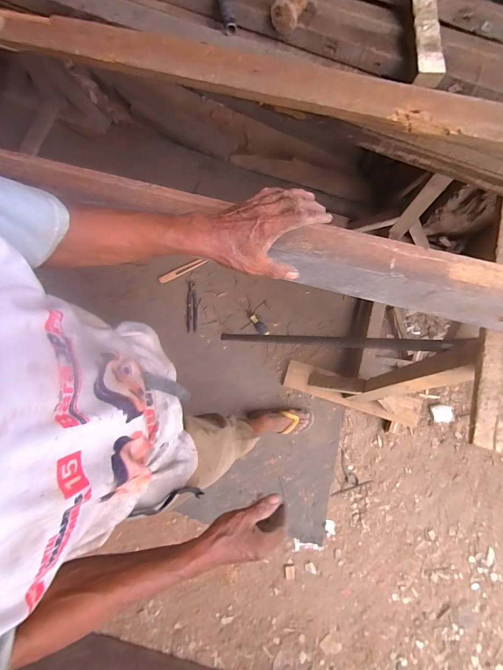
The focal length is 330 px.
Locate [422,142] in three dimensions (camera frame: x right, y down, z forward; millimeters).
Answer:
(309, -348, 589)

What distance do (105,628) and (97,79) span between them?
2.148 metres

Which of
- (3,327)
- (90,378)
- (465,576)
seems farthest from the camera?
(465,576)

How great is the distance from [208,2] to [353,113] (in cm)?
39.0

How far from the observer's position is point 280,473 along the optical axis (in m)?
1.264

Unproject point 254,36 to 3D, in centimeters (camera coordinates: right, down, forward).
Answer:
(0.7, -60.0, 65.4)

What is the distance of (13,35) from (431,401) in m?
1.635

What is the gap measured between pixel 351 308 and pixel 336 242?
0.928 m

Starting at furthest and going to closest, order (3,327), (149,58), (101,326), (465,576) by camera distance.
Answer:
(465,576), (149,58), (101,326), (3,327)

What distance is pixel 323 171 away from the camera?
1703 mm

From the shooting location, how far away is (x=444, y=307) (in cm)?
52.8

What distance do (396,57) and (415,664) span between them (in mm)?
1808

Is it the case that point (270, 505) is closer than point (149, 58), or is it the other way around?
point (270, 505)

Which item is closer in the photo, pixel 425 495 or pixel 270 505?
pixel 270 505

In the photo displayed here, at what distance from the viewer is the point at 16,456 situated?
0.223 metres

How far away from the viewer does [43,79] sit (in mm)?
1303

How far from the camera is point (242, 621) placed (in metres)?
1.154

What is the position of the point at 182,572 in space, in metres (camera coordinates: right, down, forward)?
(-0.091, 0.313, 0.429)

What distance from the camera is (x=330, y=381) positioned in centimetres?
123.2

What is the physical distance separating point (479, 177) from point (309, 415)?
0.885 metres

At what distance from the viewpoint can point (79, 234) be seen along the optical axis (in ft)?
1.305

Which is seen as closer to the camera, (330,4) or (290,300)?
(330,4)

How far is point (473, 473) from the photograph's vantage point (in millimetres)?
1301
